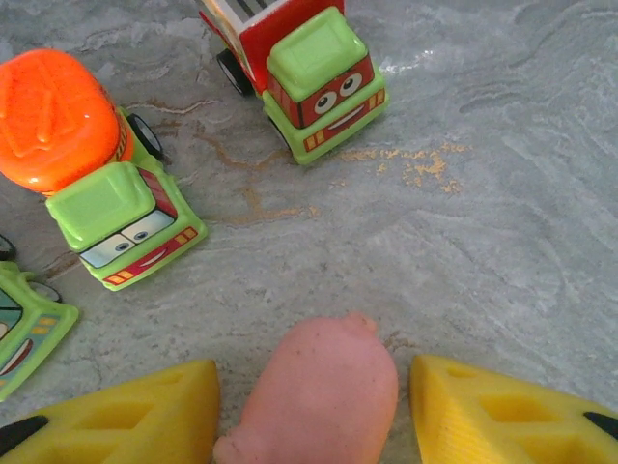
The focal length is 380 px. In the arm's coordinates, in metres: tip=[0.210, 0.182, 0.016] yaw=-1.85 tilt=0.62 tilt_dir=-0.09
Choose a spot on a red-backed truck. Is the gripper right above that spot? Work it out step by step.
Red-backed truck: pixel (309, 73)
Going straight down, the gripper lands at: (314, 375)
Offset right in the picture ≈ 0.004 m
Offset up in the picture ≈ 0.066 m
Picture right, in the arm's axes = (cos(yaw), sin(yaw)) = (cos(-1.85), sin(-1.85)) = (-0.276, -0.961)
Picture up, in the arm's axes = (-sin(yaw), cos(yaw)) = (0.961, -0.276)
Move = offset right * picture right + offset up * picture up = 0.004 * (-0.276, -0.961) + 0.066 * (0.961, -0.276) = (0.062, -0.022) m
Target = tip + move = (0.210, 0.182) + (0.062, -0.022) = (0.272, 0.160) m
Distance to move = sqrt(0.062^2 + (-0.022)^2) = 0.066 m
Lined up (within 0.02 m)? 0.066 >= 0.02, so no
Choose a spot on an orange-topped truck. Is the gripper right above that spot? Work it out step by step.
Orange-topped truck: pixel (98, 184)
Going straight down, the gripper lands at: (314, 375)
Offset right in the picture ≈ -0.041 m
Offset up in the picture ≈ 0.044 m
Picture right, in the arm's axes = (cos(yaw), sin(yaw)) = (cos(-1.85), sin(-1.85)) = (-0.276, -0.961)
Picture up, in the arm's axes = (-sin(yaw), cos(yaw)) = (0.961, -0.276)
Move = offset right * picture right + offset up * picture up = -0.041 * (-0.276, -0.961) + 0.044 * (0.961, -0.276) = (0.054, 0.027) m
Target = tip + move = (0.210, 0.182) + (0.054, 0.027) = (0.264, 0.209) m
Distance to move = sqrt(0.054^2 + 0.027^2) = 0.060 m
Lined up (within 0.02 m)? 0.060 >= 0.02, so no
